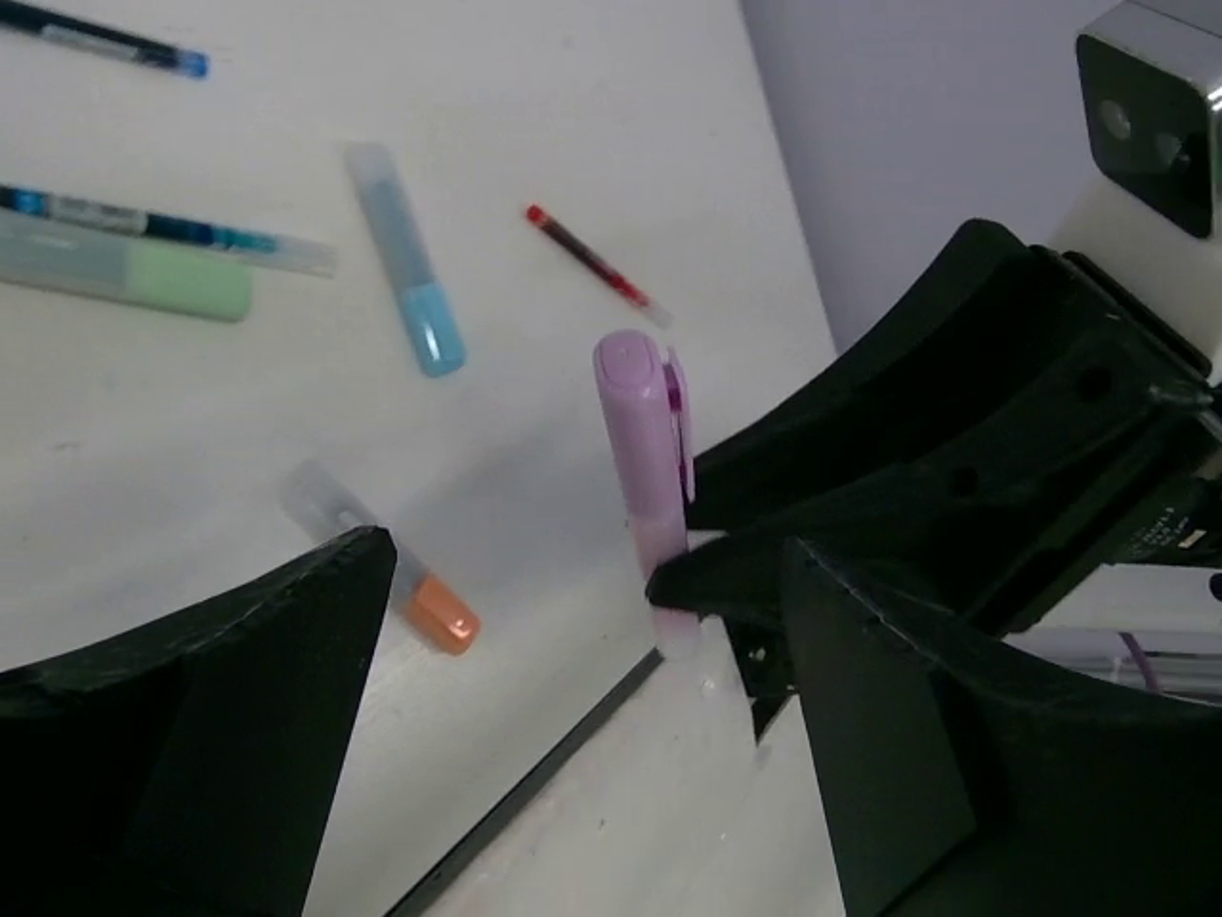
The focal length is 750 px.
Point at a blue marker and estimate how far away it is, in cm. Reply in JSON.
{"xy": [409, 264], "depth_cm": 37.8}
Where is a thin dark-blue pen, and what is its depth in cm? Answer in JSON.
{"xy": [100, 37], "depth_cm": 28.5}
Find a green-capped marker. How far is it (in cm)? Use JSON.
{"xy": [126, 279], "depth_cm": 27.6}
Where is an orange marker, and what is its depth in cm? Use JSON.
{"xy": [440, 614], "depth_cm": 36.3}
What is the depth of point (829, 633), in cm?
11.5
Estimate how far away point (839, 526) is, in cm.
17.9
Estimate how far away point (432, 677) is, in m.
0.37
